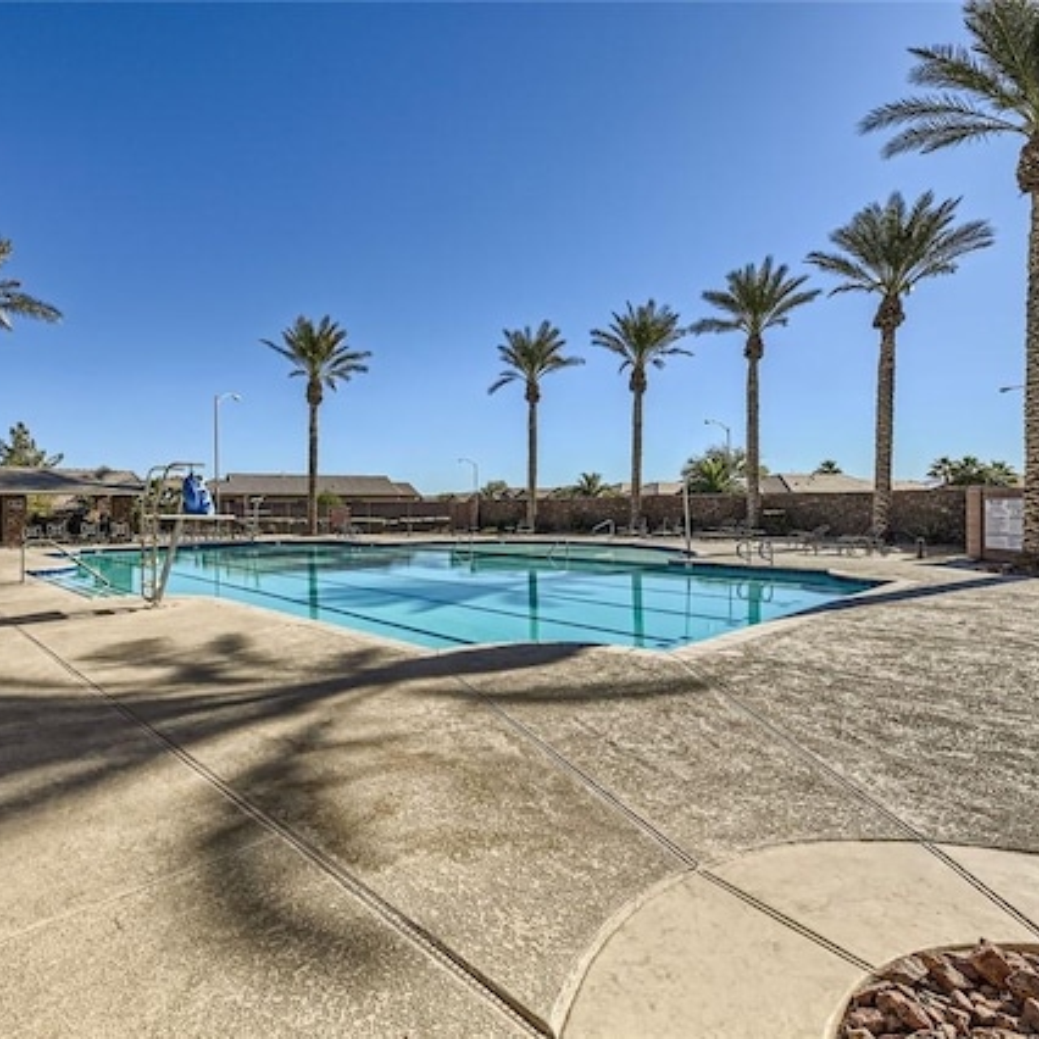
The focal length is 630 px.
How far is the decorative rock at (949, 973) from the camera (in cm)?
197.0
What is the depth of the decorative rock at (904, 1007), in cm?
180.3
